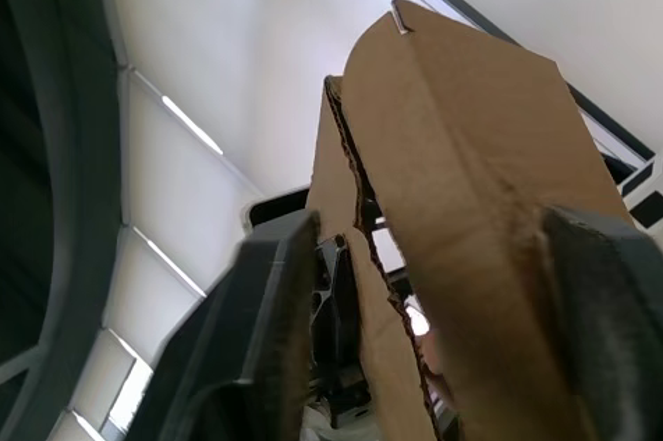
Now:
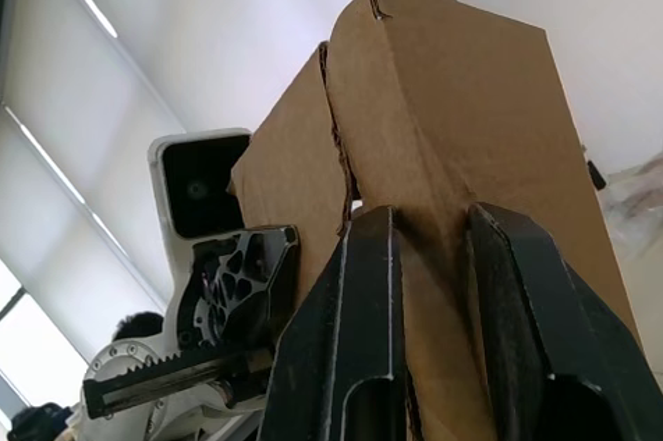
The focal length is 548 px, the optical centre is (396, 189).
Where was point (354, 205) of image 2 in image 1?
moved
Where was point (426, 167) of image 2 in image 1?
moved
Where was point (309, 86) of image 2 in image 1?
moved
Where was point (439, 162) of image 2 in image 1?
moved
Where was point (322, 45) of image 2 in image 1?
moved
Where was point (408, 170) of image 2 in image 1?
moved
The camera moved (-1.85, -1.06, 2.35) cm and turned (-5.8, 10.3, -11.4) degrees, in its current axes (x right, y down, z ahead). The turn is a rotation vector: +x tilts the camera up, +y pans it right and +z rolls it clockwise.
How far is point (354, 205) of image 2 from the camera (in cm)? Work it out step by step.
In image 1: it moved, so can't triangulate
Depth ≈ 11.8 cm
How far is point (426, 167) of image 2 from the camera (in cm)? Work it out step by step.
In image 1: it moved, so can't triangulate
Depth ≈ 10.0 cm
